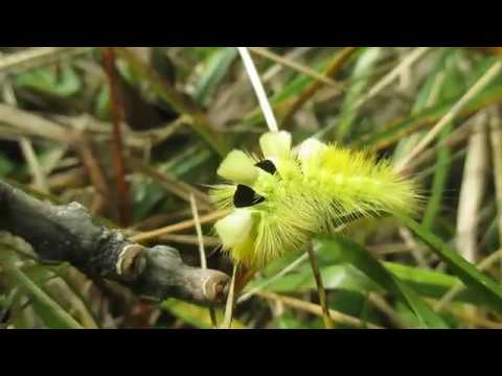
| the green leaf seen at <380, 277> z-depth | 19.8 centimetres |
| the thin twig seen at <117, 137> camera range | 24.6 centimetres |
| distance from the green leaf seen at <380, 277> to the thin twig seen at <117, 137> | 7.5 centimetres |
